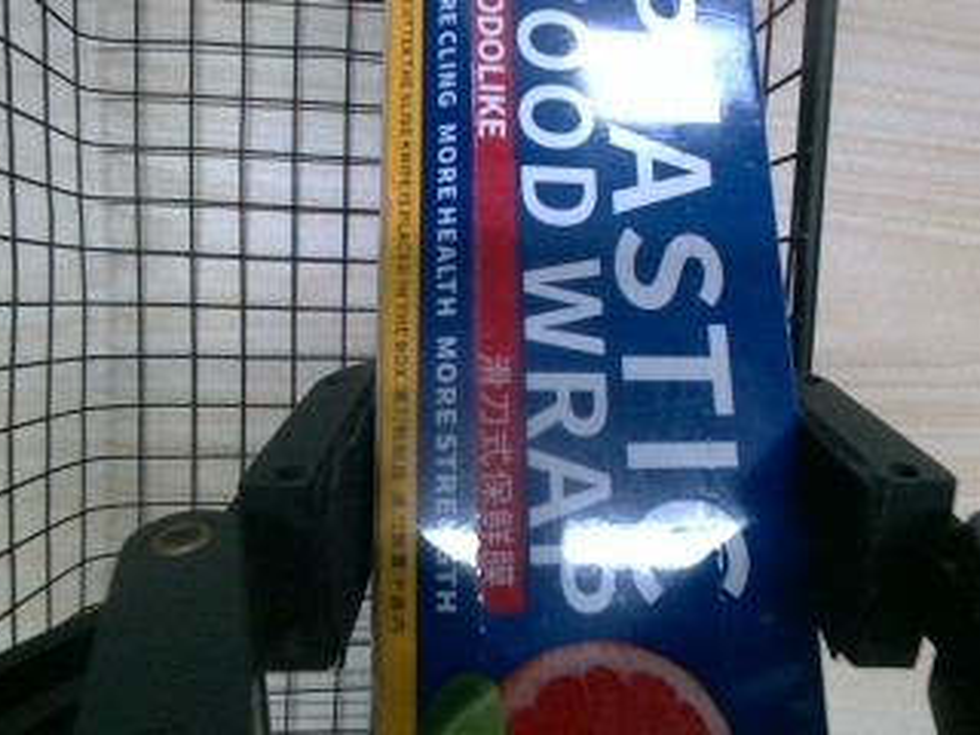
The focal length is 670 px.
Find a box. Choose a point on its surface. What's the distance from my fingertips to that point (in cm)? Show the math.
Where the fingertips would meet: at (559, 412), depth ≈ 11.4 cm
Box: at (595, 586), depth ≈ 6.4 cm
Ahead = object depth - fingertip depth = 6.4 - 11.4 = -5.0 cm
Right of the fingertips ≈ -0.1 cm
Down from the fingertips ≈ 1.4 cm
Total distance = √(ahead² + right² + down²) = √((-5.0)² + (-0.1)² + 1.4²) = 5.2 cm
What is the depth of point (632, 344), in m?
0.070
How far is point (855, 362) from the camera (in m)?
0.192
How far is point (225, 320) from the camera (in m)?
0.171
